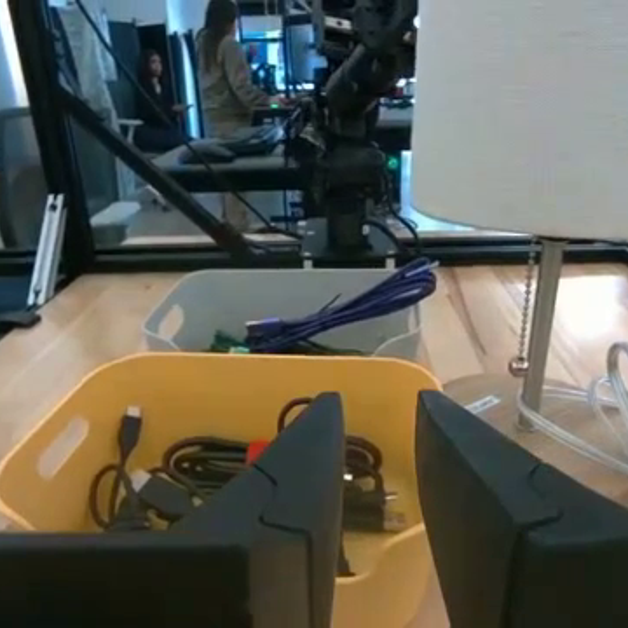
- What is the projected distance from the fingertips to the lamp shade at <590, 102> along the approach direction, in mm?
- Approximately 140 millimetres
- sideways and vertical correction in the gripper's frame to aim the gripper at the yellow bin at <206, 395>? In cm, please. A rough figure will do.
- 9 centimetres to the left and 11 centimetres down
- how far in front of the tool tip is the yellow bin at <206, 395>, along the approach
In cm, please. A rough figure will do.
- Approximately 21 centimetres
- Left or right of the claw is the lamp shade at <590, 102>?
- Right
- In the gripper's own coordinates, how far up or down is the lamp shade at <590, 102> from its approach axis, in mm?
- 58 millimetres up
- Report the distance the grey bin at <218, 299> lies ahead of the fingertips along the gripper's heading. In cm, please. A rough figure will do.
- Approximately 37 centimetres
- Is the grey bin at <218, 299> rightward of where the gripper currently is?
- No
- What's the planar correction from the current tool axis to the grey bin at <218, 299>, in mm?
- 108 millimetres to the left and 103 millimetres down
